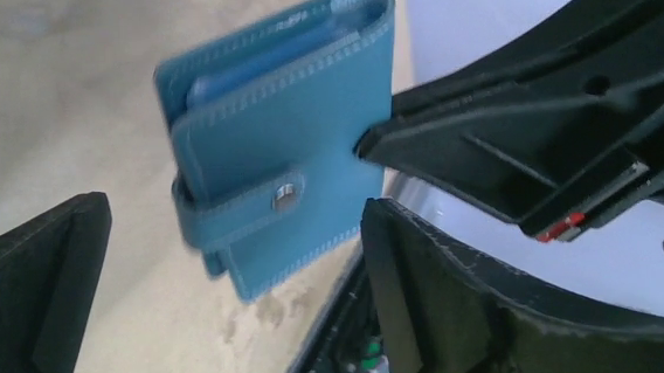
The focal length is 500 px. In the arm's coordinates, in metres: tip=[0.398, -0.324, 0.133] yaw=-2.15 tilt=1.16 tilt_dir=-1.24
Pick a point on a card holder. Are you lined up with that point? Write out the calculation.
Card holder: at (284, 143)
Where the gripper would land if lowered vertically: (223, 204)
Offset right in the image: about 0.014 m
Offset up in the image: about 0.019 m
Image right, in the arm's axes = (cos(yaw), sin(yaw)) = (cos(-2.15), sin(-2.15)) = (-0.547, -0.837)
Image up, in the arm's axes = (-sin(yaw), cos(yaw)) = (0.837, -0.547)
Move = offset right * image right + offset up * image up = 0.014 * (-0.547, -0.837) + 0.019 * (0.837, -0.547) = (0.008, -0.022) m
New position = tip + move = (0.398, -0.324) + (0.008, -0.022) = (0.406, -0.346) m
Distance to move = sqrt(0.008^2 + (-0.022)^2) = 0.023 m
Lined up (within 0.02 m)? 0.023 >= 0.02, so no
